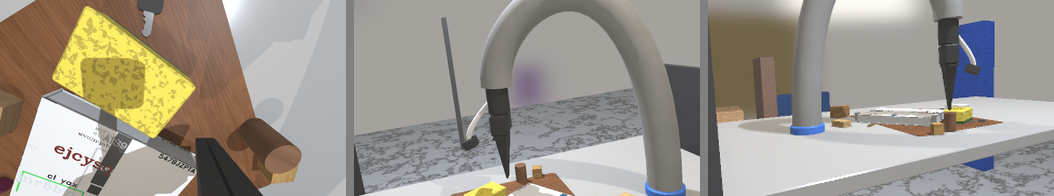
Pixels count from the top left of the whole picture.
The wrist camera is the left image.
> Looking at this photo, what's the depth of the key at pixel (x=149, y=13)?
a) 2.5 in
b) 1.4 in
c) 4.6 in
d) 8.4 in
c
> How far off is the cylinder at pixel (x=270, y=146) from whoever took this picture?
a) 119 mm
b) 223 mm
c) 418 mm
a
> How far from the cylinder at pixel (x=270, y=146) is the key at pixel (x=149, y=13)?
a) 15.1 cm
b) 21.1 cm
a
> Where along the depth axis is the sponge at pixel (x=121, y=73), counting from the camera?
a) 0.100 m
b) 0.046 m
a
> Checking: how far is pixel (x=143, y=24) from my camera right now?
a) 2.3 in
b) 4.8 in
b
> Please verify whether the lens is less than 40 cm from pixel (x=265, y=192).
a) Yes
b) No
a
